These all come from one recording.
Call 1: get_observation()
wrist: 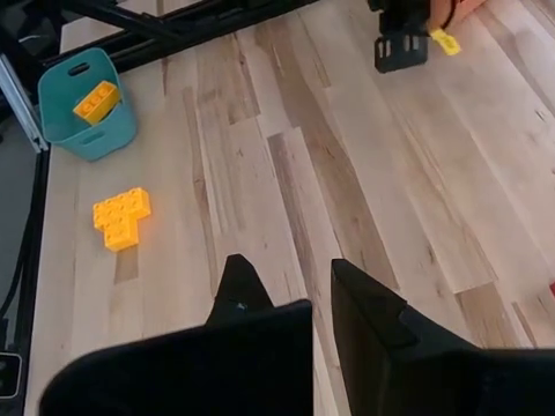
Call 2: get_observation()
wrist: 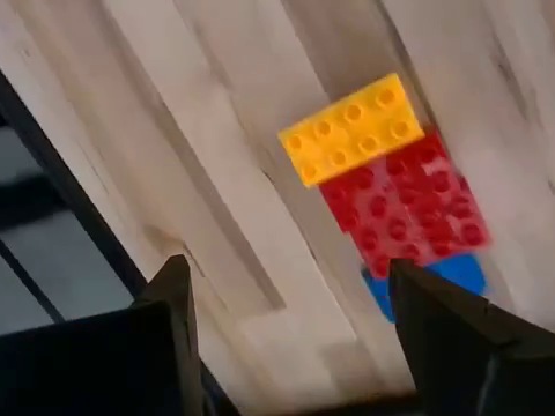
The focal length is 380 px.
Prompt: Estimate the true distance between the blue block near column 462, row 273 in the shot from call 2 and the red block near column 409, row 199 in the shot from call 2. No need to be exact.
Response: ~0.05 meters

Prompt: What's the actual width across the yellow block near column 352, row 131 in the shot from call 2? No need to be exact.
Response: I'd estimate 0.03 meters.

